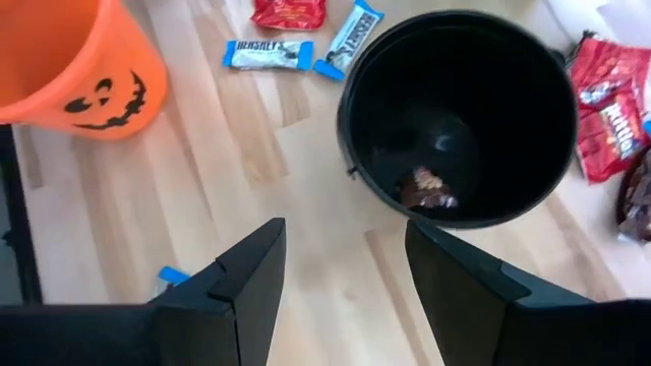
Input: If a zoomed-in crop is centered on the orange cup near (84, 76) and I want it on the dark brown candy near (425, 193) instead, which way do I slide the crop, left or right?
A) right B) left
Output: A)
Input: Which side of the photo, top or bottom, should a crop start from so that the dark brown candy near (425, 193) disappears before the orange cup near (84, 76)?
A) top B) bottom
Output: B)
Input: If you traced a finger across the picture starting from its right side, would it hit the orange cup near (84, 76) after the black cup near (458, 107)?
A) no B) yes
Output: B)
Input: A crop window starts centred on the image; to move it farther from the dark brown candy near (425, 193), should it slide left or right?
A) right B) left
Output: B)
